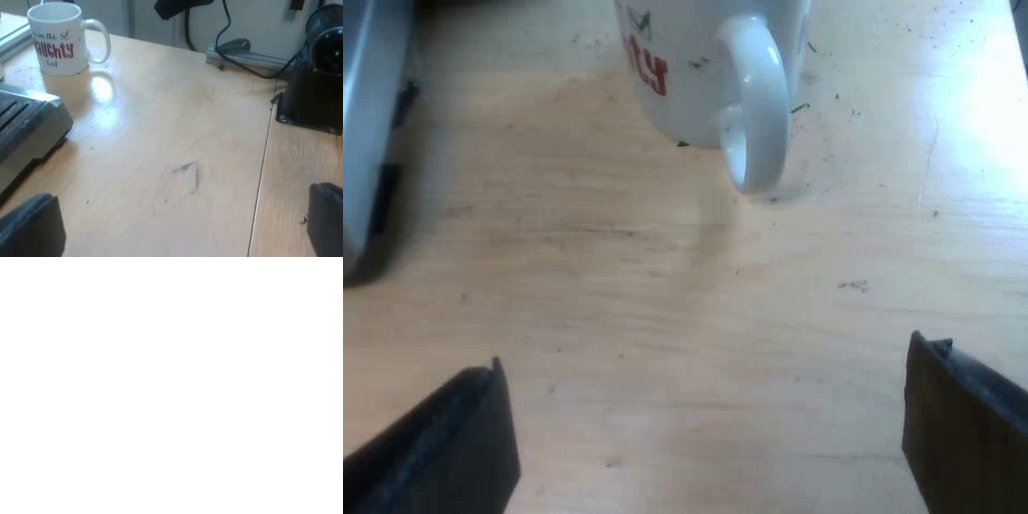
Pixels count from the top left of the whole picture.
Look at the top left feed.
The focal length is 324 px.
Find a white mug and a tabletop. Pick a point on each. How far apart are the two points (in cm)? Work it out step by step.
White mug: at (58, 38), depth ≈ 50.2 cm
Tabletop: at (262, 160), depth ≈ 41.2 cm
Difference in the image plane ≈ 34.2 cm
Depth difference = 50.2 − 41.2 = 9.0 cm
Distance = √(difference in the image plane² + depth difference²) = √(34.2² + 9.0²) = 35.4 cm
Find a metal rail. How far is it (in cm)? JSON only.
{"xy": [252, 58], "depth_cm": 58.8}
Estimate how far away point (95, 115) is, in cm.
46.4
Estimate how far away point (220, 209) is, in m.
0.35
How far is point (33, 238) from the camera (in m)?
0.10
